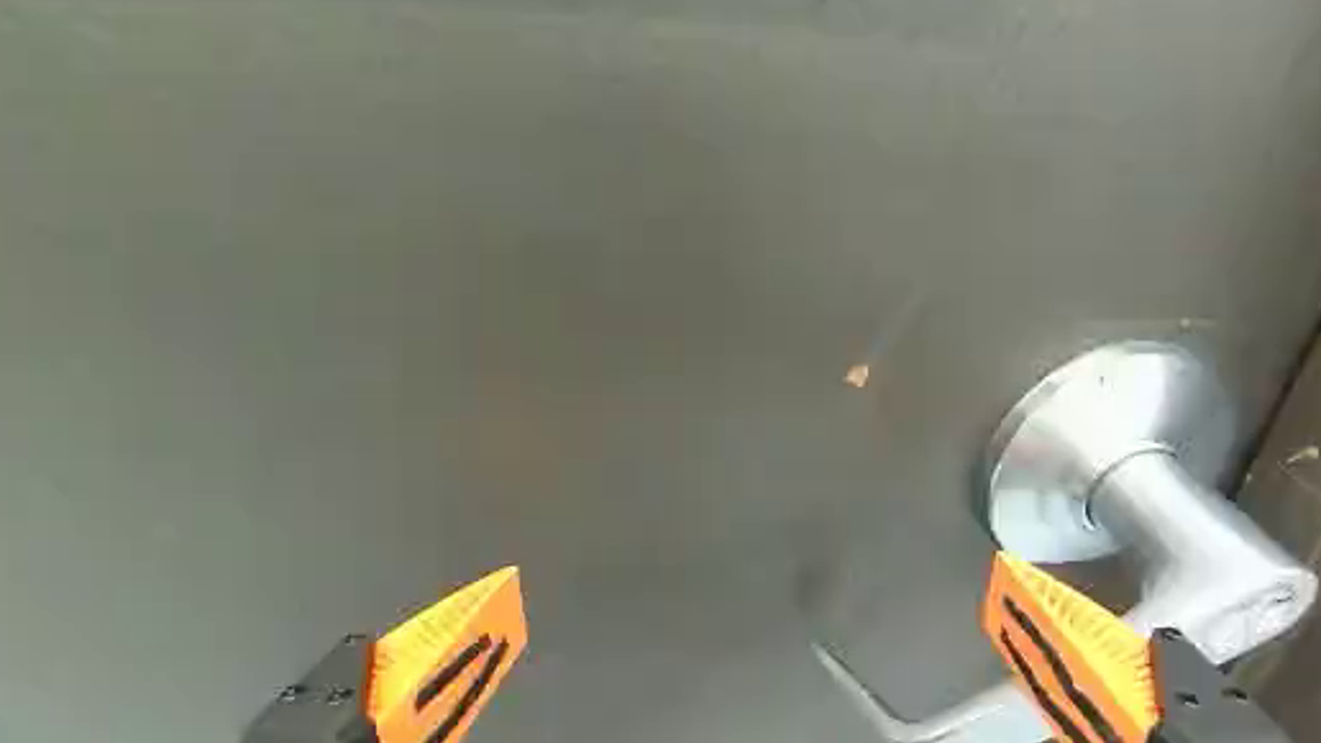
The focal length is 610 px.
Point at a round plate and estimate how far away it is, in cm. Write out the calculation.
Pixel: (1125, 398)
Endpoints: (989, 525), (1214, 373)
Apparent size = sqrt((1214 - 989)^2 + (525 - 373)^2) = 272 px
Real size ≈ 8.8 cm
Depth = focal length * real size / apparent size = 610 * 8.8 / 272 = 19.7 cm
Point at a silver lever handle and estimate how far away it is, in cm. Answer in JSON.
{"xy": [1102, 457], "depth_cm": 19.8}
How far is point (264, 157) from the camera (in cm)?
14.4
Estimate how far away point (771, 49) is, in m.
0.147
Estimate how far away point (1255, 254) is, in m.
0.188
